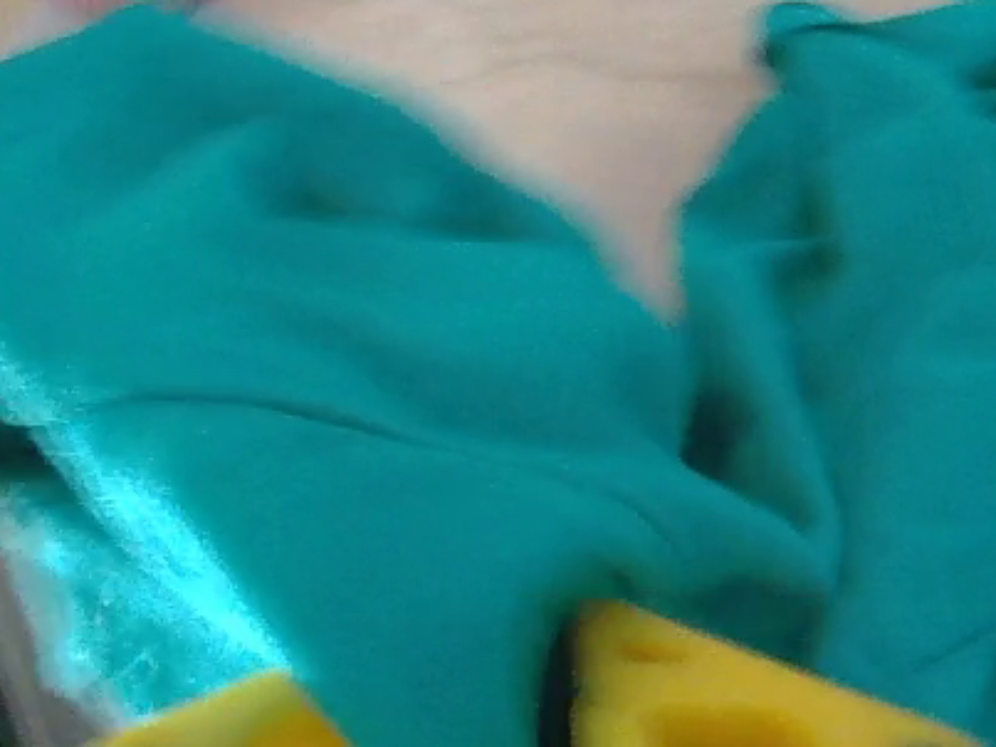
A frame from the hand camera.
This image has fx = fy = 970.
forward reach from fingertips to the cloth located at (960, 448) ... 133 millimetres
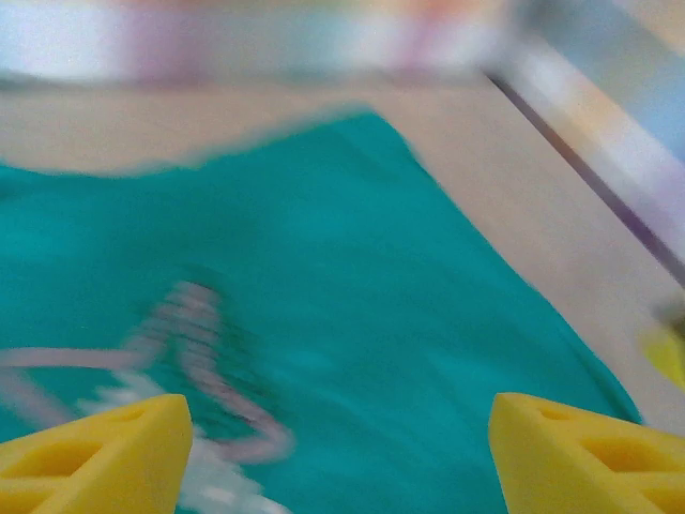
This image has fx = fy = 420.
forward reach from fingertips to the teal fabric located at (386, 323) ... 228 millimetres
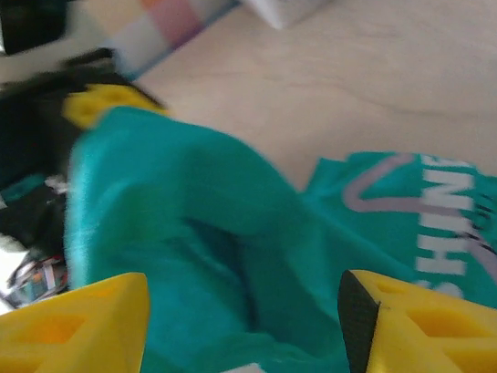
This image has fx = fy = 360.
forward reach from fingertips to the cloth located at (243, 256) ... 62 millimetres
